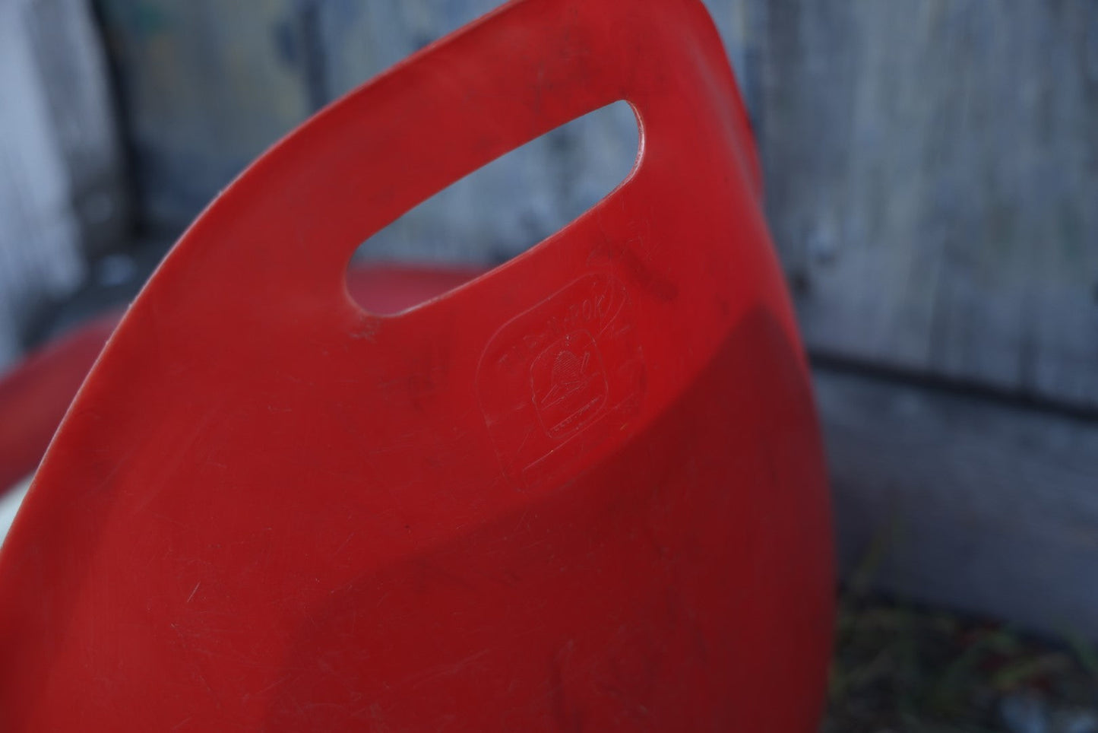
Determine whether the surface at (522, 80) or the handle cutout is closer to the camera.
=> In the comparison between the surface at (522, 80) and the handle cutout, the closer to the camera is the surface at (522, 80).
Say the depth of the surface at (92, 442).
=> The depth of the surface at (92, 442) is 238 millimetres.
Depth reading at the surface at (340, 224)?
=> The surface at (340, 224) is at a depth of 242 millimetres.
